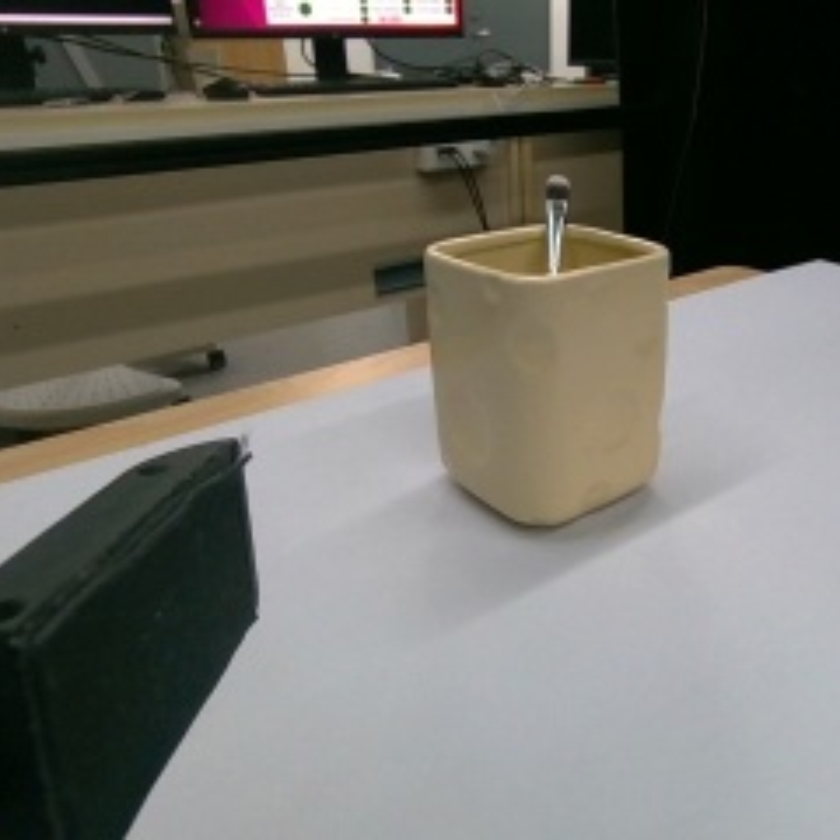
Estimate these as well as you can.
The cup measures nine centimetres across.
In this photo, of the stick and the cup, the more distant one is the stick.
